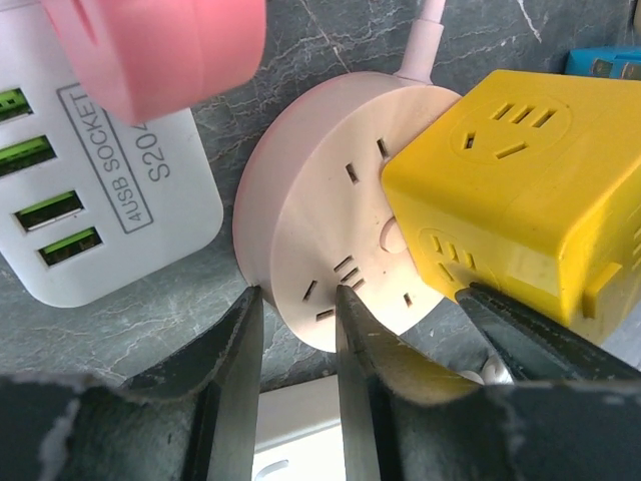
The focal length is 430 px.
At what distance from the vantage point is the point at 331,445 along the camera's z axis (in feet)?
0.590

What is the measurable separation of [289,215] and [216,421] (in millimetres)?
71

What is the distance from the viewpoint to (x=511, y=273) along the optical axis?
112mm

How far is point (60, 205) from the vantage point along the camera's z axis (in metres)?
0.092

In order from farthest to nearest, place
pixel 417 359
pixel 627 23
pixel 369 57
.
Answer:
pixel 627 23 > pixel 369 57 > pixel 417 359

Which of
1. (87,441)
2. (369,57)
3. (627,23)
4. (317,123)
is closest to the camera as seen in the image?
(87,441)

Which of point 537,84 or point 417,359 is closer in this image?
point 417,359

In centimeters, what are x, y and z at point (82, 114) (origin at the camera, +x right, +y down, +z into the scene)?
(-4.8, -2.6, 8.6)

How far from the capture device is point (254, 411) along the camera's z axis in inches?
4.32

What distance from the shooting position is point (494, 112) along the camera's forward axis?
0.128 m

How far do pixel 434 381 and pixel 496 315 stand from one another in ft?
0.182

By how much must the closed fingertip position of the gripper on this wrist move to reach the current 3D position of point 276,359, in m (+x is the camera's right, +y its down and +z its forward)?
(-0.011, 0.032, 0.037)

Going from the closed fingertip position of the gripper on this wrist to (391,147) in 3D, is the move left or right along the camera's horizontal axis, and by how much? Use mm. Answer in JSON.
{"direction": "right", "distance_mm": 30}

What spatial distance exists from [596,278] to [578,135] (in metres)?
0.035

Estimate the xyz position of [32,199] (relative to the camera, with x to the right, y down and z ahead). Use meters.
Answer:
(-0.060, -0.008, 0.087)

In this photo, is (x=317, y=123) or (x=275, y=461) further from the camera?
(x=275, y=461)

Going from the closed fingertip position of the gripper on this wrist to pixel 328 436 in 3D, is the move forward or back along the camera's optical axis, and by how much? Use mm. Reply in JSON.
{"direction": "forward", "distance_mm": 28}

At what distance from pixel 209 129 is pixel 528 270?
97mm

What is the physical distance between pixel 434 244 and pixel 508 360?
0.134ft

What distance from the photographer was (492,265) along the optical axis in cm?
11.6

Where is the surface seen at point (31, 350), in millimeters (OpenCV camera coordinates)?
(-88, 33, 127)

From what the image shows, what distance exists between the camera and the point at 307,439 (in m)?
0.170

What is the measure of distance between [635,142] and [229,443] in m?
0.107

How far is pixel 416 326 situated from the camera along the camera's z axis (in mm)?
237

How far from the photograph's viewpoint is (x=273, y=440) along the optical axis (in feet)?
0.532

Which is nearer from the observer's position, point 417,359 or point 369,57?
point 417,359

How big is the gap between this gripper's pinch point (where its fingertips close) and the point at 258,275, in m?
0.017
